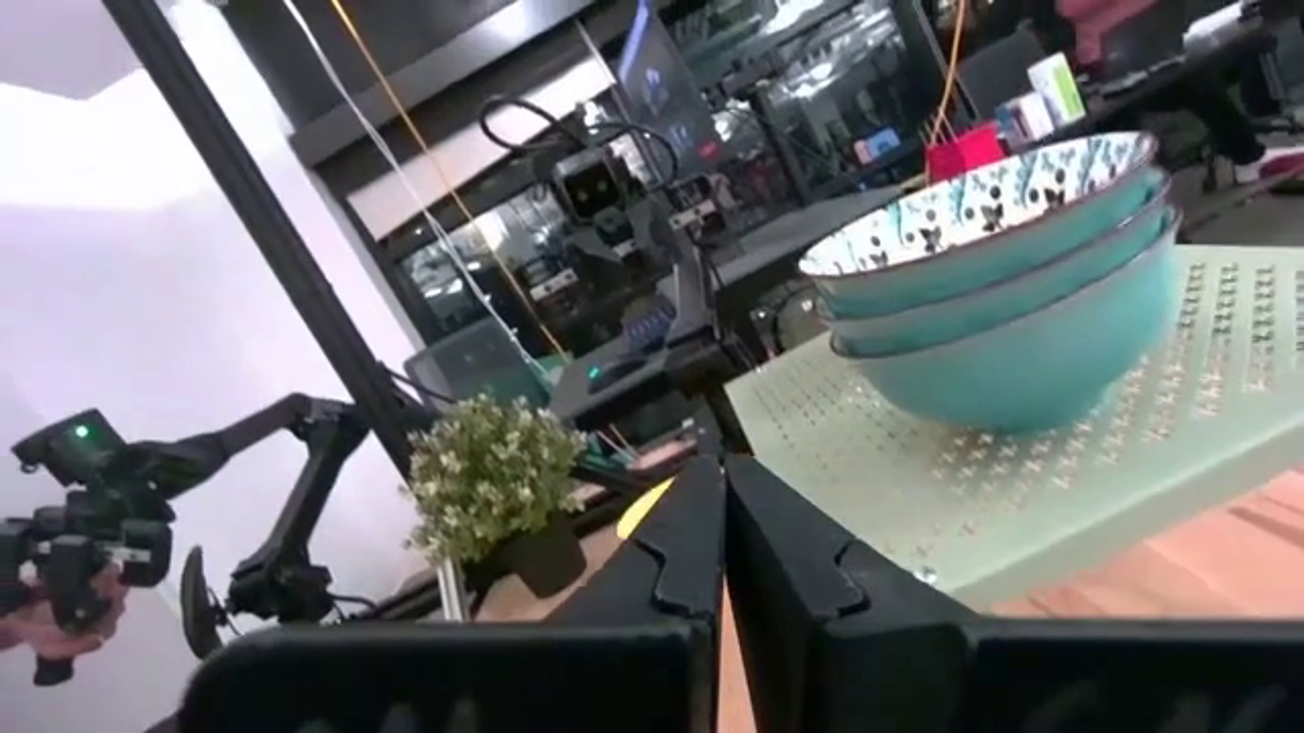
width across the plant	163mm
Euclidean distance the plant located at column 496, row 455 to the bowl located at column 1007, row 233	532mm
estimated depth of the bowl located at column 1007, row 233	178mm
